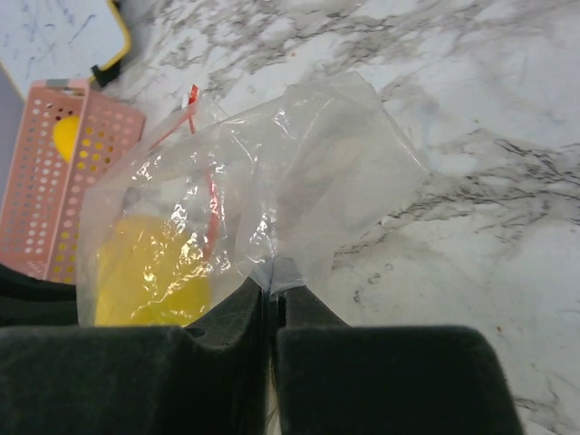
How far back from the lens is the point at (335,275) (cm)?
29.9 cm.

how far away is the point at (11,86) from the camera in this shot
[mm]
703 mm.

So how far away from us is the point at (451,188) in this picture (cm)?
25.4 cm.

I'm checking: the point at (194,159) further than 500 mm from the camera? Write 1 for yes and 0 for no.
0

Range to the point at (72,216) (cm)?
44.1 cm.

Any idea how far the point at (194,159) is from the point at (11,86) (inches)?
26.8 in.

